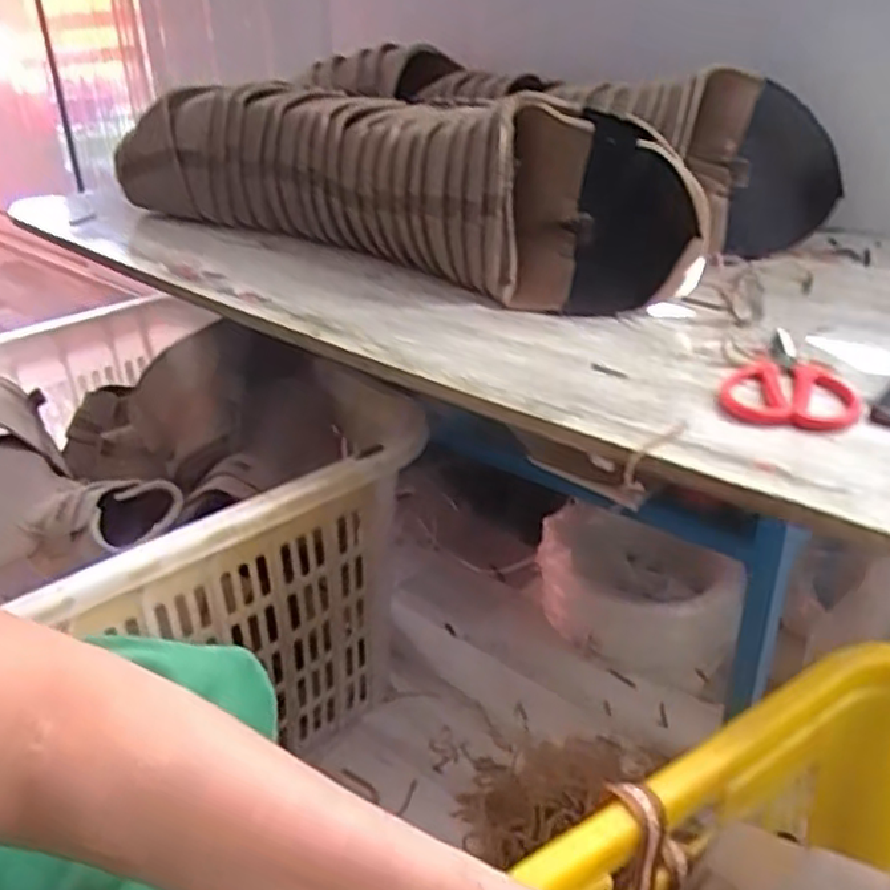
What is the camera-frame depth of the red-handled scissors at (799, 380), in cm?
67.4
